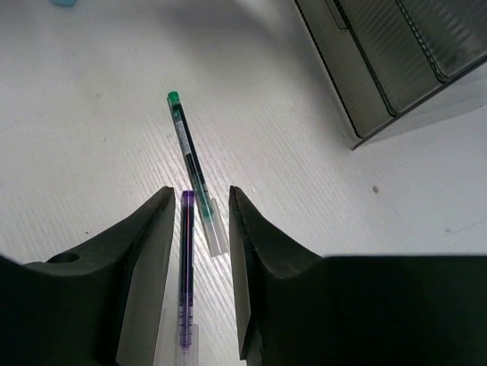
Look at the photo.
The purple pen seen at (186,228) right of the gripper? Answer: No
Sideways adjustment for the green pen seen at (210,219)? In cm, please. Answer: 0.2 right
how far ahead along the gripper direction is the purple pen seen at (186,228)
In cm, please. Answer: 4.7
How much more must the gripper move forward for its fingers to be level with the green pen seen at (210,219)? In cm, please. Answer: 5.5
